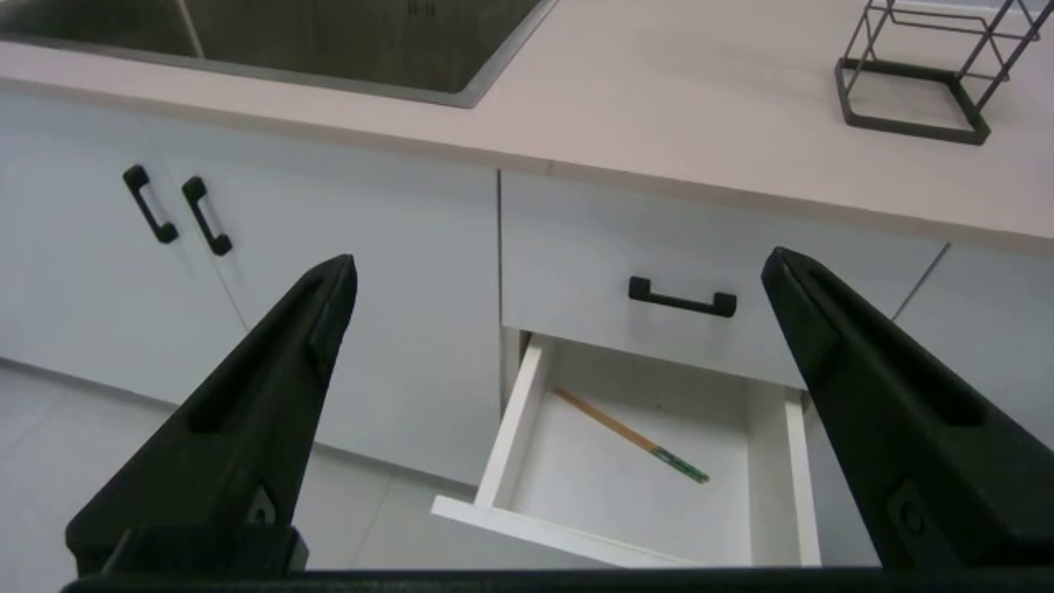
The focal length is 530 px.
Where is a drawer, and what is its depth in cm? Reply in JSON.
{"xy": [580, 494], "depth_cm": 67.6}
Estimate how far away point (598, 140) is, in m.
0.478
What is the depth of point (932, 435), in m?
0.078
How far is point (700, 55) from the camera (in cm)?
65.3
